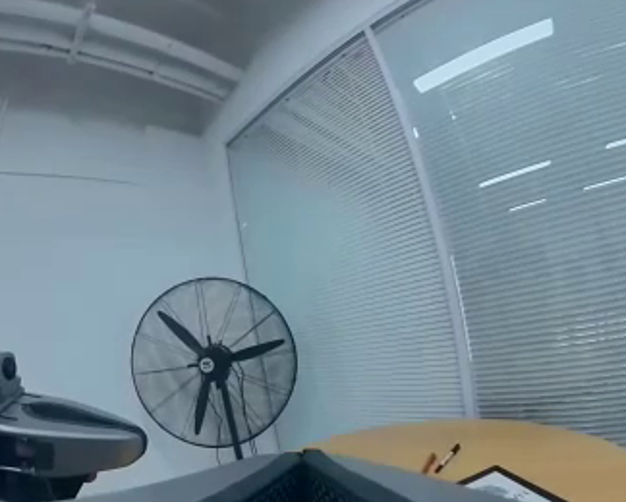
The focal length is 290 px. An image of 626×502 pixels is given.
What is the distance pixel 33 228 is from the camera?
1.135 meters

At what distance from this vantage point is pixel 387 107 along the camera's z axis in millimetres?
1148

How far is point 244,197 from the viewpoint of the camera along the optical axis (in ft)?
5.542

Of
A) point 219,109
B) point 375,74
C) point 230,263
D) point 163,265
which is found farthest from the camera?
point 219,109

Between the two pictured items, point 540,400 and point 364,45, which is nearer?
point 540,400

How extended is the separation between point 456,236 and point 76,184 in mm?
1845

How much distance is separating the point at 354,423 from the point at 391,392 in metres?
0.243

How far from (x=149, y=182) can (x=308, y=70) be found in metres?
1.092

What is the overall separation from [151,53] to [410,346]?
2.043m

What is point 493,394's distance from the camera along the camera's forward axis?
79.7 cm

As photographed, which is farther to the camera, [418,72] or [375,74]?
[375,74]

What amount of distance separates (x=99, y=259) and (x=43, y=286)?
31.0 centimetres

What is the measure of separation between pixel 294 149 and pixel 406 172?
61.4cm

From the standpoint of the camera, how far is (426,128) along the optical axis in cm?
104.0

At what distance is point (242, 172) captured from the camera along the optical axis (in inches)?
67.52

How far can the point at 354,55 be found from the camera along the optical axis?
1.267 metres

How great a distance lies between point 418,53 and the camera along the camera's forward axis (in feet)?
3.518

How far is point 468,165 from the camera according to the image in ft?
3.071

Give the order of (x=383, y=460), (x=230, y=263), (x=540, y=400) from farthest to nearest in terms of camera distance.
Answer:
1. (x=230, y=263)
2. (x=540, y=400)
3. (x=383, y=460)

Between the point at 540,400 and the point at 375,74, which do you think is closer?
the point at 540,400

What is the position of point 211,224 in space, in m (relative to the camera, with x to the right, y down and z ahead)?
(-0.634, -0.176, 1.802)

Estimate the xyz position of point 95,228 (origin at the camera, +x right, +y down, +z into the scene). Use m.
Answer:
(-1.141, -0.159, 1.349)

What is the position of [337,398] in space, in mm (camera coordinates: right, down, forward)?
(111, 644, 1172)
